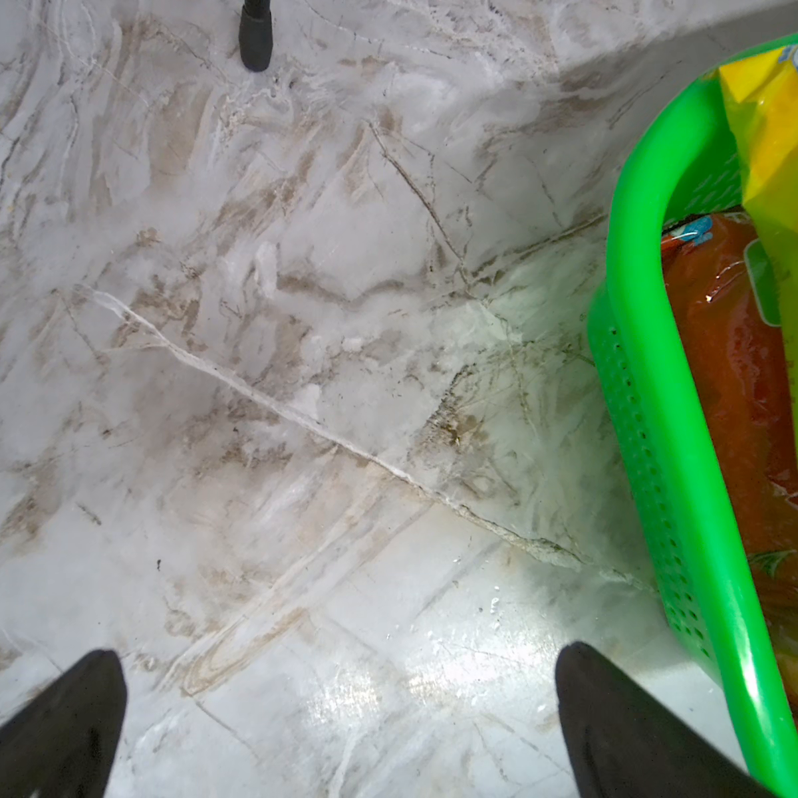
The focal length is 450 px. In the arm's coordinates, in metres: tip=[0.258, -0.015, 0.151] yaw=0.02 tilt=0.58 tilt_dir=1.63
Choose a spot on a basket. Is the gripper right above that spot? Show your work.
Basket: pixel (680, 175)
Spot straight below the gripper: (345, 550)
Gap right in the image ~ 0.116 m
Gap up in the image ~ 0.130 m
Image right, in the arm's axes = (cos(yaw), sin(yaw)) = (cos(0.02), sin(0.02)) = (1.000, 0.020)
Image up, in the arm's axes = (-sin(yaw), cos(yaw)) = (-0.020, 1.000)
Move = gap right * image right + gap up * image up = 0.116 * (1.000, 0.020) + 0.130 * (-0.020, 1.000) = (0.113, 0.132) m
New position = tip + move = (0.258, -0.015) + (0.113, 0.132) = (0.371, 0.117) m
Distance to move = sqrt(0.113**2 + 0.132**2) = 0.174 m
Lined up (within 0.02 m)? 0.174 >= 0.02, so no
